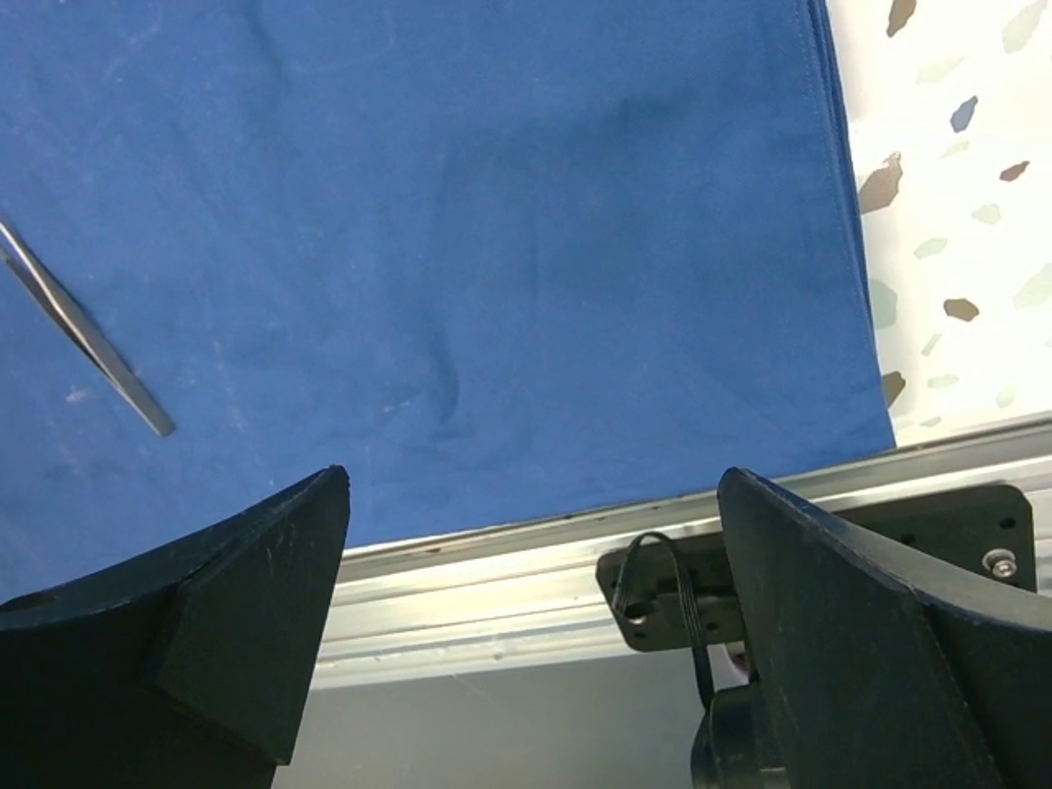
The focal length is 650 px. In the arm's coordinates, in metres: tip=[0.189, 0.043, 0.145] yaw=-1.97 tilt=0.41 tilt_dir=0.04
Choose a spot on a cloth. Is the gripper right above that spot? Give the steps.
Cloth: at (516, 262)
Where the gripper would land: (595, 293)
Error right in the picture ~ -0.033 m
Error up in the picture ~ 0.011 m
Picture right, in the arm's axes = (cos(yaw), sin(yaw)) = (cos(-1.97), sin(-1.97)) = (-0.389, -0.921)
Picture up, in the arm's axes = (-sin(yaw), cos(yaw)) = (0.921, -0.389)
Move = error right * picture right + error up * picture up = -0.033 * (-0.389, -0.921) + 0.011 * (0.921, -0.389) = (0.023, 0.026) m
New position = tip + move = (0.189, 0.043) + (0.023, 0.026) = (0.212, 0.069) m
Length of the move = sqrt(0.023**2 + 0.026**2) = 0.035 m
Lined up (within 0.02 m)? 0.035 >= 0.02, so no
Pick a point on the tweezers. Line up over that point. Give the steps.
Tweezers: at (56, 303)
Where the gripper would land: (595, 293)
Error right in the picture ~ -0.252 m
Error up in the picture ~ -0.016 m
Picture right, in the arm's axes = (cos(yaw), sin(yaw)) = (cos(-1.97), sin(-1.97)) = (-0.389, -0.921)
Picture up, in the arm's axes = (-sin(yaw), cos(yaw)) = (0.921, -0.389)
Move = error right * picture right + error up * picture up = -0.252 * (-0.389, -0.921) + (-0.016) * (0.921, -0.389) = (0.083, 0.238) m
New position = tip + move = (0.189, 0.043) + (0.083, 0.238) = (0.272, 0.281) m
Length of the move = sqrt(0.083**2 + 0.238**2) = 0.252 m
Lined up to begin with (within 0.02 m)? 0.252 >= 0.02, so no
